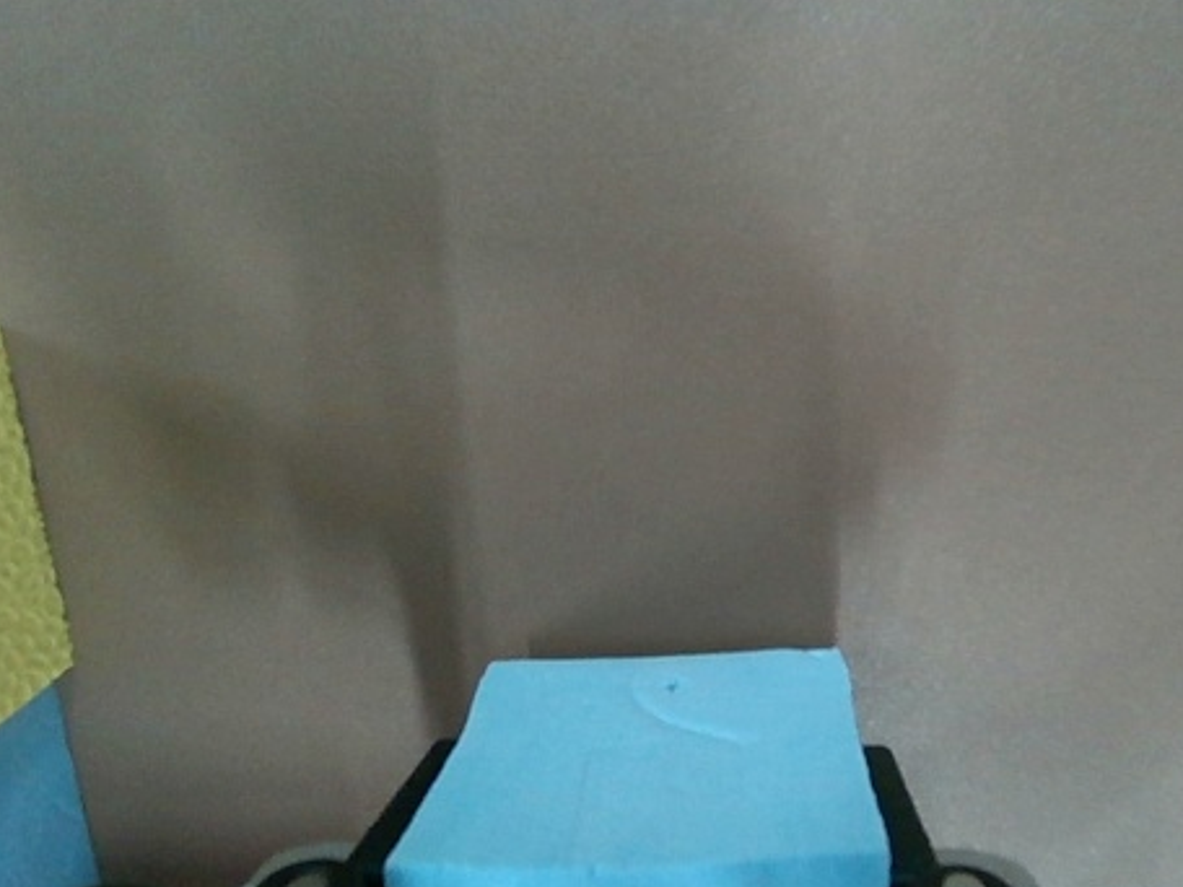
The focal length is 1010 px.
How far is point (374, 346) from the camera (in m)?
0.16
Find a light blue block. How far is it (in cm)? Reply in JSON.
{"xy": [639, 872], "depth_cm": 11.4}
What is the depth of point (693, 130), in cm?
15.0
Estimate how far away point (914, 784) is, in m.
0.18
